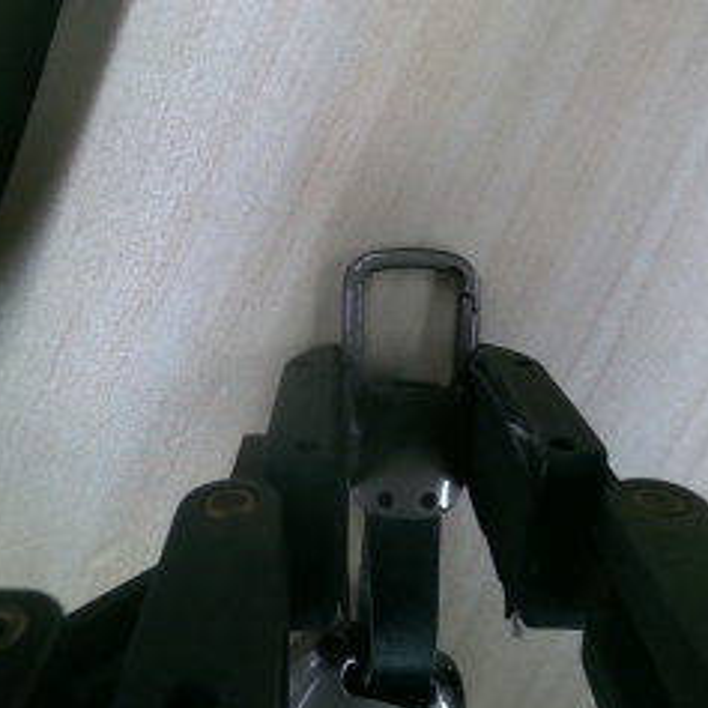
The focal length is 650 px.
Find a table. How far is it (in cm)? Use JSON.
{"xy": [682, 195], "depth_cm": 10.3}
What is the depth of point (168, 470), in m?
0.110
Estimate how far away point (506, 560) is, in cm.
7.9
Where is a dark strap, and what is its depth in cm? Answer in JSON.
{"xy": [395, 449], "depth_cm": 8.7}
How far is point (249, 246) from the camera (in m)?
0.102
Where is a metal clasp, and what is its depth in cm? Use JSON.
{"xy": [407, 315], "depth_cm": 9.3}
